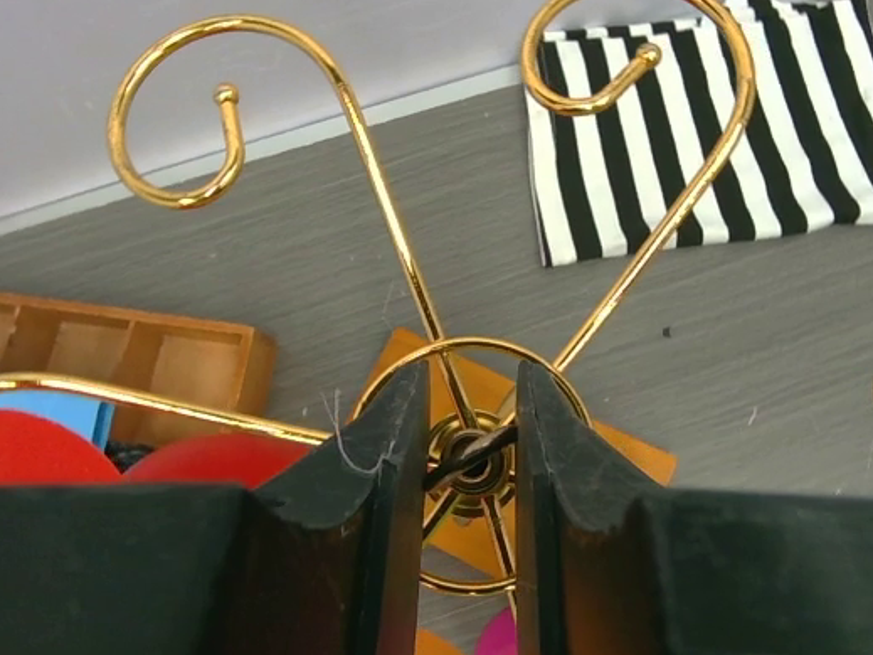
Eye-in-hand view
What lateral correction lines the TCP up with the wooden tray at (207, 362)?

0.19m left

How far past the fingertips, in the pointing direction, is the wooden tray at (207, 362)?

0.19m

